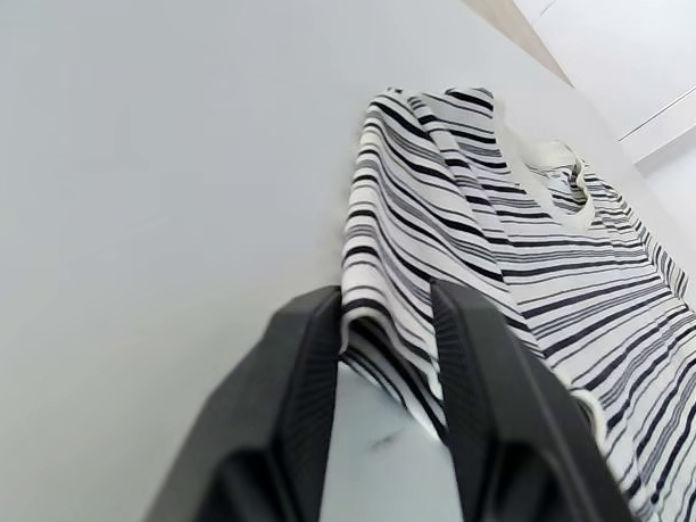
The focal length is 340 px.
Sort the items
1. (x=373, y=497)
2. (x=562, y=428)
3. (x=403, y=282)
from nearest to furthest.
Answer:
(x=562, y=428)
(x=373, y=497)
(x=403, y=282)

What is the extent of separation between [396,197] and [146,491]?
12.5 cm

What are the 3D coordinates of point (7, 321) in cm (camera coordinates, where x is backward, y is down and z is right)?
(-6.5, 1.1, -6.3)

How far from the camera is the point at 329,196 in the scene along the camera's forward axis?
0.428ft

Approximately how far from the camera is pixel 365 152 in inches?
6.07

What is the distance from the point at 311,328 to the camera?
7.3cm

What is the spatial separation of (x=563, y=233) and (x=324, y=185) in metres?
0.19

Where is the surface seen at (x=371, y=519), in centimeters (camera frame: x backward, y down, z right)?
(-8.3, 6.5, 0.6)

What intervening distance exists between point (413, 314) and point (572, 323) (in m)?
0.13

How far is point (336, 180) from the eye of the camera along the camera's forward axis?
13.7 centimetres

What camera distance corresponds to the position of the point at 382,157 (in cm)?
15.7

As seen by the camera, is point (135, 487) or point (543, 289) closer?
point (135, 487)

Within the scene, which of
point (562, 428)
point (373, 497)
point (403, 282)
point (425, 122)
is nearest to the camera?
point (562, 428)

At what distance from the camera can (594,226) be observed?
0.28m

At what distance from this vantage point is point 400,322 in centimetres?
10.9

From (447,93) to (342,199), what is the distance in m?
0.14

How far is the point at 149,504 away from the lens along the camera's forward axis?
6.4 cm

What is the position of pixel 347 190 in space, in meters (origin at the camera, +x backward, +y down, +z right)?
(-0.139, -0.028, 0.000)

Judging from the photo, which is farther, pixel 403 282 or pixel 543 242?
pixel 543 242

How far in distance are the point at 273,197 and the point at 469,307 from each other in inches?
2.87

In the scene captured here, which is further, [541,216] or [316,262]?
[541,216]

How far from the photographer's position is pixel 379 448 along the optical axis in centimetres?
9.2

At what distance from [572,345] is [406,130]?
14.7 cm
